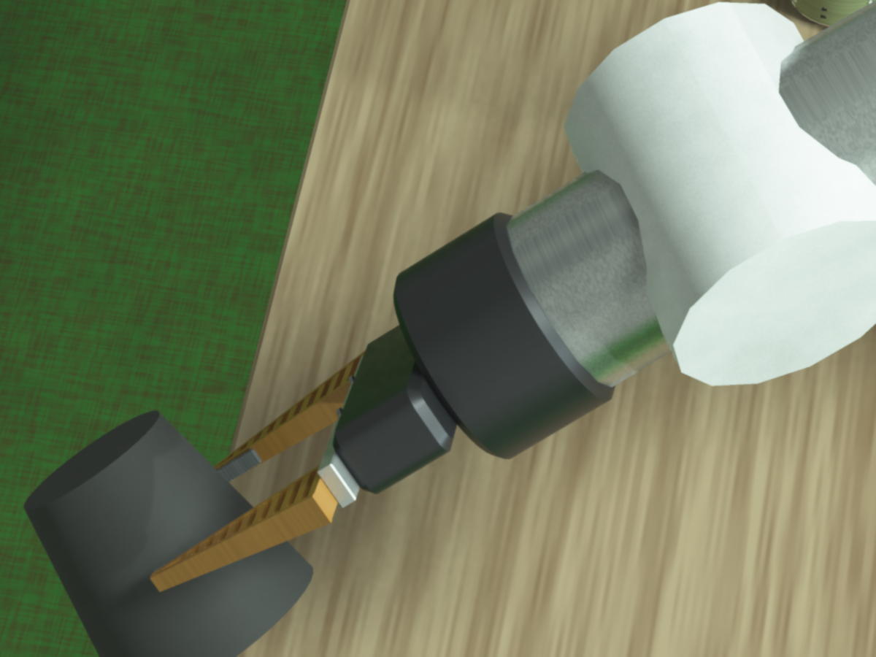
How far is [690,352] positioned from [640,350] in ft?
0.078

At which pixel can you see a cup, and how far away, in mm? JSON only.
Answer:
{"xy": [146, 525], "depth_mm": 979}

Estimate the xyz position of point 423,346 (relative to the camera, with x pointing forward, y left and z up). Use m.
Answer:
(0.947, 0.005, -0.006)

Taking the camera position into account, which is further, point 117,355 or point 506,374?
point 117,355

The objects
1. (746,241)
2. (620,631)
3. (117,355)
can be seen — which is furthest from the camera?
(117,355)

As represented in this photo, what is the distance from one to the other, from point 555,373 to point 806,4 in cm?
42.2

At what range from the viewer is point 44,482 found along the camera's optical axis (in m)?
1.022

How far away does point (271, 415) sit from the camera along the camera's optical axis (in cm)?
120.9

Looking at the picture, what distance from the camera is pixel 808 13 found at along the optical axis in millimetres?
1313

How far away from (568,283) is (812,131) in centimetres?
9.3

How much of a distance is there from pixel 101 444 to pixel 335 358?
0.717ft

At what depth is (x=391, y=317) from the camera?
1.234m

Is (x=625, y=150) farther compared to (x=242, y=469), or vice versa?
(x=242, y=469)

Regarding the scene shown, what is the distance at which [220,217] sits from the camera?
240.7cm

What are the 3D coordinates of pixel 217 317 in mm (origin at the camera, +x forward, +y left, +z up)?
(2352, 181, 9)

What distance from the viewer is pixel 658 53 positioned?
937 mm

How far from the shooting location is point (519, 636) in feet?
3.778

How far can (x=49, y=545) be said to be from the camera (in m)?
0.994
